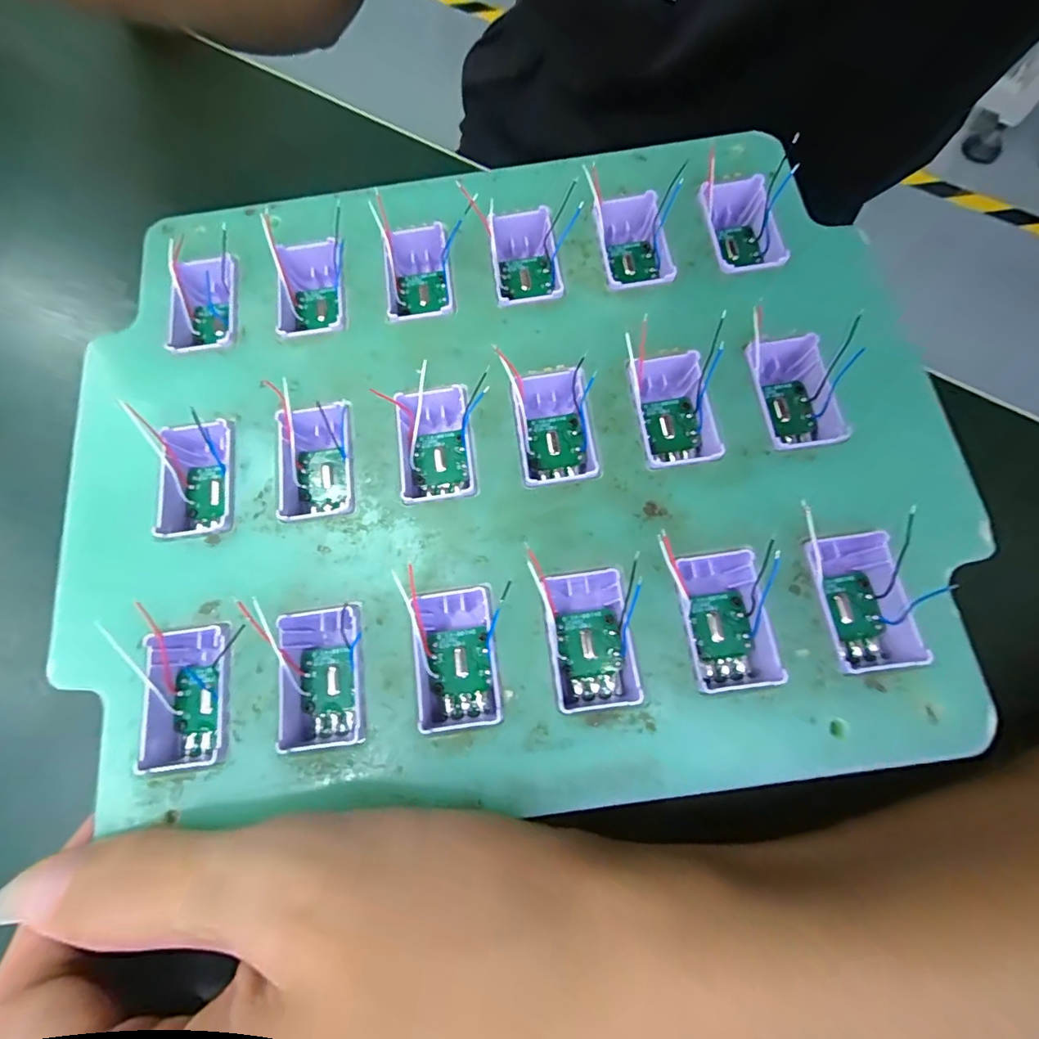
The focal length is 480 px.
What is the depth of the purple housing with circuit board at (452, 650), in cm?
11.5
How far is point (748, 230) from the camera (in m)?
0.138
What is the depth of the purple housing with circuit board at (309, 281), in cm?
14.7
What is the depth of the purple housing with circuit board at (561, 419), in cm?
13.0
